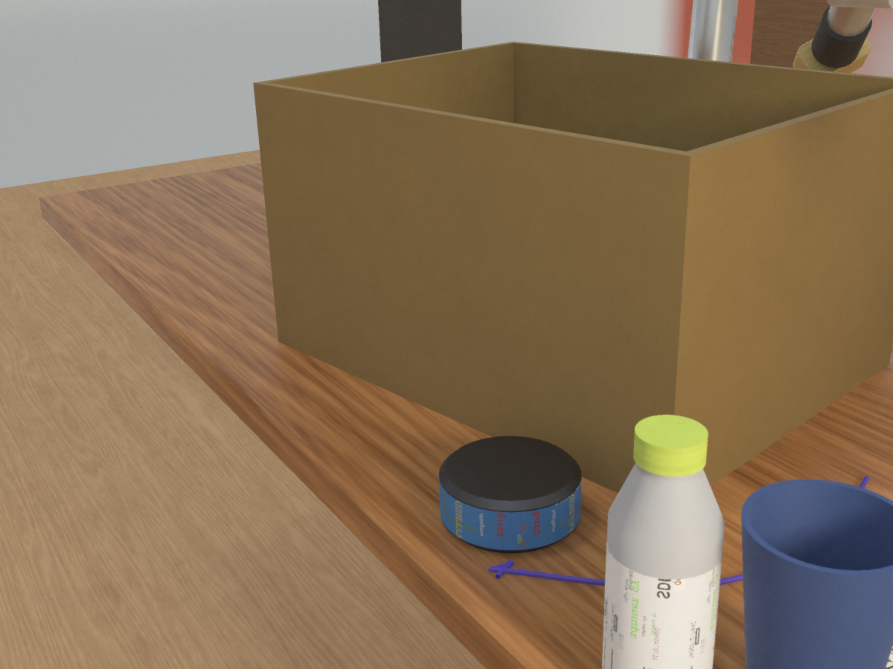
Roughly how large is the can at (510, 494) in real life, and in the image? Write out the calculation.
True size: about 8.2 cm
Edge pixels: (439, 494), (580, 494)
Size in pixels = 580 - 439 = 141 px
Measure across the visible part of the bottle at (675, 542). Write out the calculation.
True size: about 4.8 cm
Edge pixels: (607, 540), (722, 545)
Size in pixels = sqrt((722 - 607)^2 + (545 - 540)^2) = 115 px
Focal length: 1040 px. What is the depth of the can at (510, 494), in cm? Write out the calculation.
Distance from the camera = focal length * true size / size in pixels = 1040 * 8.2 / 141 = 60.5 cm
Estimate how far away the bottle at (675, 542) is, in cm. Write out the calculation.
Distance from the camera = focal length * true size / size in pixels = 1040 * 4.8 / 115 = 43.4 cm
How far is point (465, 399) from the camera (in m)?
0.74
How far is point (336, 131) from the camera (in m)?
0.76
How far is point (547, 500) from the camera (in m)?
0.59
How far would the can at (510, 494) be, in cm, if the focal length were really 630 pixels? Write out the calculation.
Distance from the camera = focal length * true size / size in pixels = 630 * 8.2 / 141 = 36.6 cm
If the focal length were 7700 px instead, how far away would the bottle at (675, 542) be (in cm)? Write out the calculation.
Distance from the camera = focal length * true size / size in pixels = 7700 * 4.8 / 115 = 321.4 cm
